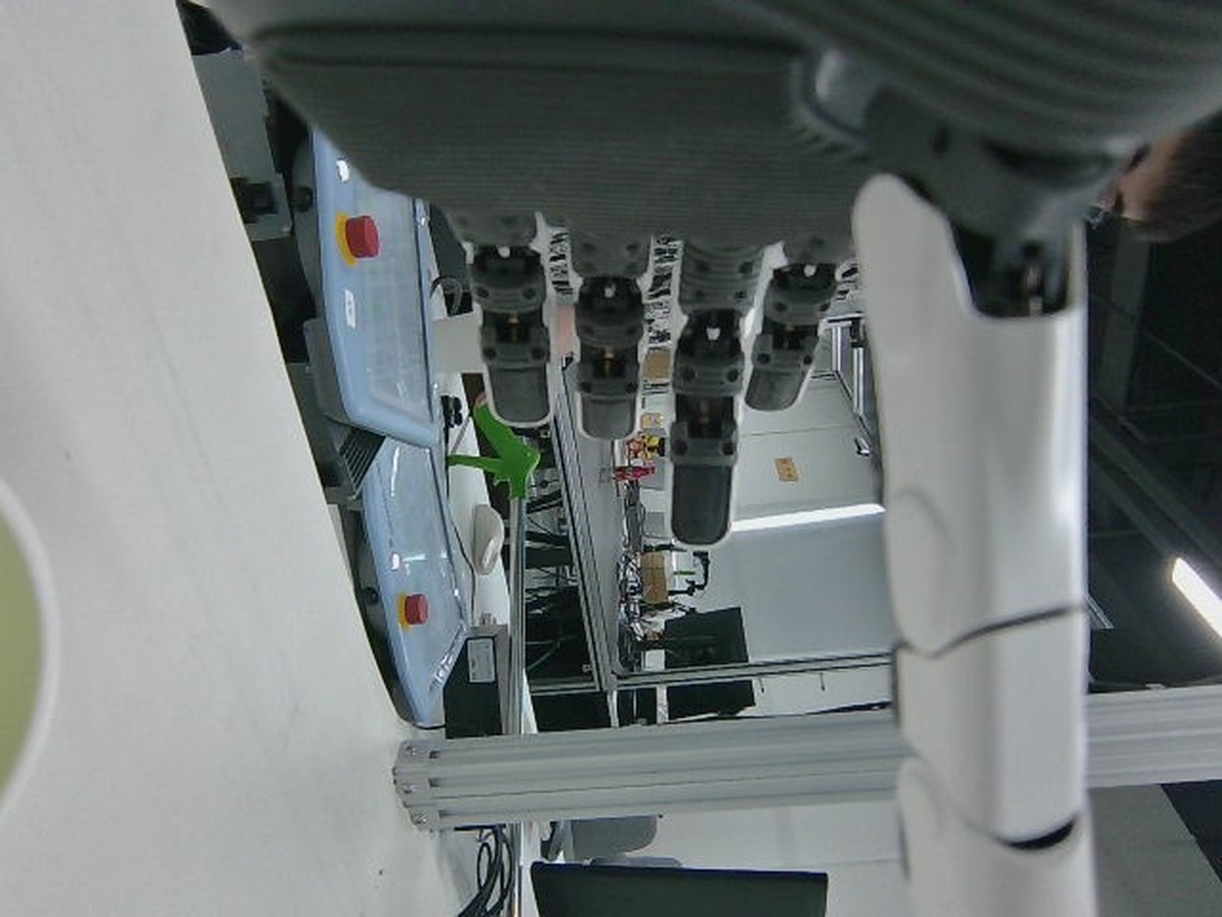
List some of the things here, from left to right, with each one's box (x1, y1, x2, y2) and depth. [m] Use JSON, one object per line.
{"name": "green round object", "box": [0, 487, 48, 800], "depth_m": 0.202}
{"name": "red emergency stop button", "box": [344, 216, 380, 260], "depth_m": 0.608}
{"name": "aluminum profile beam", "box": [393, 686, 1222, 829], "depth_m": 0.580}
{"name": "red emergency stop button", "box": [399, 594, 428, 629], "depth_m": 0.829}
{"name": "white computer mouse", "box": [472, 504, 504, 575], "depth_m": 1.268}

